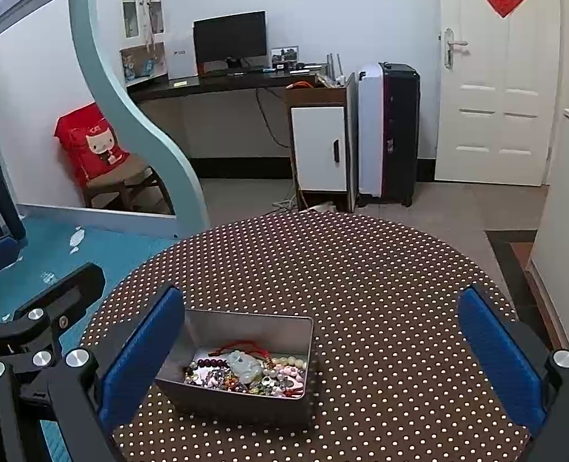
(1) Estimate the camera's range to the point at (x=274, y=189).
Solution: 2.373 metres.
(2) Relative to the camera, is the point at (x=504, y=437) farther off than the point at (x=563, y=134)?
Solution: No.
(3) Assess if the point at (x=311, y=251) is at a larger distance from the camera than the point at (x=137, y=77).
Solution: No.
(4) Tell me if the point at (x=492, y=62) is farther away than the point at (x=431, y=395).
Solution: Yes.
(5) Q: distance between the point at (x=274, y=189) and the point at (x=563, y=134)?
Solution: 1.826 metres.
